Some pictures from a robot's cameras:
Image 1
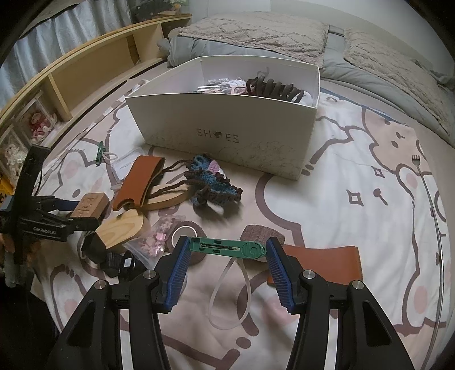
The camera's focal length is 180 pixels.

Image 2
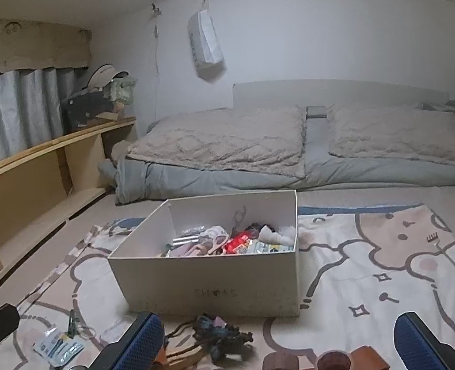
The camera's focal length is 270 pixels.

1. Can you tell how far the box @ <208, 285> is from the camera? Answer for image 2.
I'd estimate 38.3 centimeters.
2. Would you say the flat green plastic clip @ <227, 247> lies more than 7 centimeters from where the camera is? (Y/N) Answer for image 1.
Y
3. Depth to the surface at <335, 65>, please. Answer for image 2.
Looks like 116.7 centimeters.
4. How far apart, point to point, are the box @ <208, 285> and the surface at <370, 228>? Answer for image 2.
The distance is about 40.0 centimeters.
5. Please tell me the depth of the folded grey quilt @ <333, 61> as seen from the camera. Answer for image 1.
Depth: 47.4 centimeters.
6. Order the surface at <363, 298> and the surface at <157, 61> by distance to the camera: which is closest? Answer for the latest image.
Should be the surface at <363, 298>.
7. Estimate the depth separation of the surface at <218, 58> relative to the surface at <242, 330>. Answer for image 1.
The surface at <218, 58> is farther by 21.4 centimeters.
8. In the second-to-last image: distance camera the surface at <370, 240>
Approximately 17.2 centimeters.
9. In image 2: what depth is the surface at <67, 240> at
Its depth is about 73.2 centimeters.
